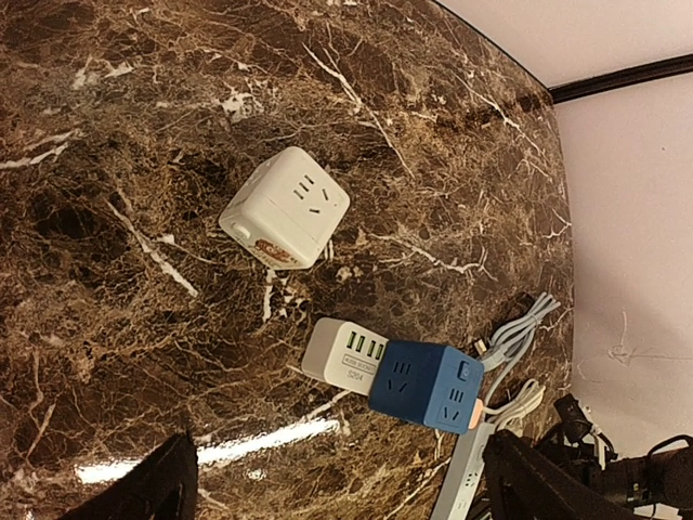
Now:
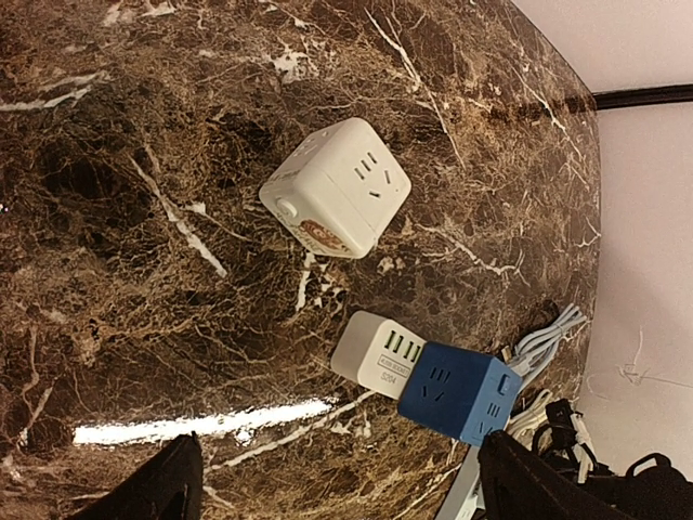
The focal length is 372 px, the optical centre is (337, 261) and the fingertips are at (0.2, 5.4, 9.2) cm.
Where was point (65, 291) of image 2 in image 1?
[61, 319]
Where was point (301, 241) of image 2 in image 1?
[260, 259]
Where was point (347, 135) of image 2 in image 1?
[284, 163]
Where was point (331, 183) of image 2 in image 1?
[274, 206]
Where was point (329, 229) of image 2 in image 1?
[277, 245]
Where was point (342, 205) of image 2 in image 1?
[285, 223]
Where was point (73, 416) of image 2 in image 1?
[74, 429]
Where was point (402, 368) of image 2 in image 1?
[367, 366]
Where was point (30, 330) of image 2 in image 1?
[33, 355]
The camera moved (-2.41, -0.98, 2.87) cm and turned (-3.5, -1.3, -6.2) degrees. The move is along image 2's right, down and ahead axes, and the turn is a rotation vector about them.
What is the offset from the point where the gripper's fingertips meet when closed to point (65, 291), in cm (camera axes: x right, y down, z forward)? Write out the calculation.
Same point in image 1: (61, 319)
Lens distortion: noticeable, but triangulation still works here
Corrected for the turn = (61, 319) rotated by (3.5, 1.3, 6.2) degrees = (72, 266)
Shift in y = 266 - 291 = -25 px
Pixels from centre = 266 - 261 = 5 px
Depth = (focal length × move down - pixels from centre × move ahead) / shift = (372 × (-0.98) - 5 × 2.87) / (-25) = (-364.56 - 14.35) / (-25) = -378.91 / (-25) = 15.2 cm
Right of the camera ≈ -13.7 cm
Down from the camera ≈ 1.5 cm
From the fingertips = (right, down, depth) - fingertips = (-13.7, 1.5, 15.2) - (0.2, 5.4, 9.2) = (-13.9, -3.9, 6.0) cm
Between the fingers? no
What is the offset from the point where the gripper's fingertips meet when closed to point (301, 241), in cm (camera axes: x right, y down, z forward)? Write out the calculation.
Same point in image 1: (260, 259)
Lens distortion: small
Corrected for the turn = (260, 259) rotated by (3.5, 1.3, 6.2) degrees = (270, 228)
Shift in x = 270 - 301 = -31 px
Pixels from centre = 270 - 337 = -67 px
Depth = (focal length × move right - pixels from centre × move ahead) / shift = (372 × (-2.41) - (-67) × 2.87) / (-31) = (-896.52 - (-192.29)) / (-31) = -704.23 / (-31) = 22.7 cm
Right of the camera = (x - centre x) × depth / focal length = (301 - 337) × 22.7 / 372 = -2.2 cm
Down from the camera = (y - centre y) × depth / focal length = (241 - 261) × 22.7 / 372 = -1.2 cm
From the fingertips = (right, down, depth) - fingertips = (-2.2, -1.2, 22.7) - (0.2, 5.4, 9.2) = (-2.4, -6.6, 13.5) cm
Between the fingers? no
